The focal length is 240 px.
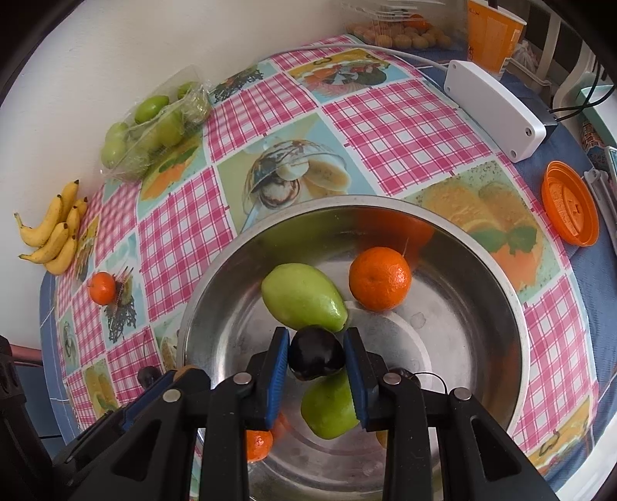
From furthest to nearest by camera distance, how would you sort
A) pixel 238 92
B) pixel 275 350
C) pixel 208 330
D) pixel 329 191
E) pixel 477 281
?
pixel 238 92 → pixel 329 191 → pixel 208 330 → pixel 477 281 → pixel 275 350

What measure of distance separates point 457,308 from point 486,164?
132mm

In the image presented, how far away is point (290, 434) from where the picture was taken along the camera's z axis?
0.474ft

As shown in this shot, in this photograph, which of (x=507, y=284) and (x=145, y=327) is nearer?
(x=507, y=284)

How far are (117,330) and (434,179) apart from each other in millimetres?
367

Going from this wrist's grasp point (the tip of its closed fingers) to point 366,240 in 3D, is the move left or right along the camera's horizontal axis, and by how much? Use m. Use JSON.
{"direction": "right", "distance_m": 0.034}

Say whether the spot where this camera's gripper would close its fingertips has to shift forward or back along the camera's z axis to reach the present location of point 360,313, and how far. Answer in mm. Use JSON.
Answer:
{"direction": "forward", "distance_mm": 24}

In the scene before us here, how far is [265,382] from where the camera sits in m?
0.077

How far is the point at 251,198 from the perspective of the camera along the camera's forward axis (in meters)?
0.192

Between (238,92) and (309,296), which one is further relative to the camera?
(238,92)

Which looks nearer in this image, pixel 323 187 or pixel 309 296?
pixel 309 296

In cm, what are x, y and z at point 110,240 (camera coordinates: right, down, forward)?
(-28.5, -4.4, 24.2)

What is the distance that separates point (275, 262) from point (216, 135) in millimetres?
183

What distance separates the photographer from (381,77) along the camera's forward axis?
0.191 meters

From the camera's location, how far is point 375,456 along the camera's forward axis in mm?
127

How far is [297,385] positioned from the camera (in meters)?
0.152

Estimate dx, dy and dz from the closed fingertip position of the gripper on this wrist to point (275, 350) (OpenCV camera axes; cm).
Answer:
(-1.7, -0.3, -3.2)

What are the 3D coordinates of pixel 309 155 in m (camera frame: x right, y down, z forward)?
(-0.003, -0.101, 0.188)

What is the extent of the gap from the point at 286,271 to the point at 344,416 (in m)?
0.089

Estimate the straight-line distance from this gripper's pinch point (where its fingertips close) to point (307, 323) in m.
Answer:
0.009

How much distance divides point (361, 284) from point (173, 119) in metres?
0.283

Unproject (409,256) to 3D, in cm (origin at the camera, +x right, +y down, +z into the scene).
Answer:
(6.3, -1.0, 14.5)

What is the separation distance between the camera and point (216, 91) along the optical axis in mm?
261

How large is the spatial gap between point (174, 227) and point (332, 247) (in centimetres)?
16.5

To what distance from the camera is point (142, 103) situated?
0.198m

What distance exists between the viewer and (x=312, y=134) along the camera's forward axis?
19.2cm

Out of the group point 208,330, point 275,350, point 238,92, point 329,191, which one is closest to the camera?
point 275,350
